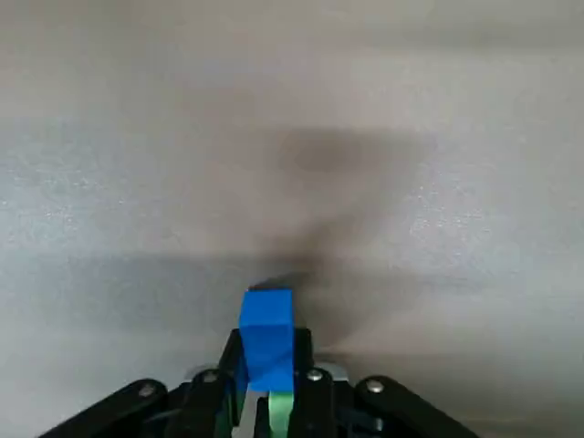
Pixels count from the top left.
Question: Determine whether the blue cube seen at (267, 333) is wider than 0.7cm.
Answer: Yes.

Question: What's the biggest dimension of the blue cube seen at (267, 333)? Use cm.
Answer: 3.9cm.

Question: Depth reading at the green cube seen at (278, 411)? Use cm.
Answer: 13.8cm.

Question: please estimate depth for the blue cube seen at (267, 333)
Use cm.
Answer: 12.3cm.

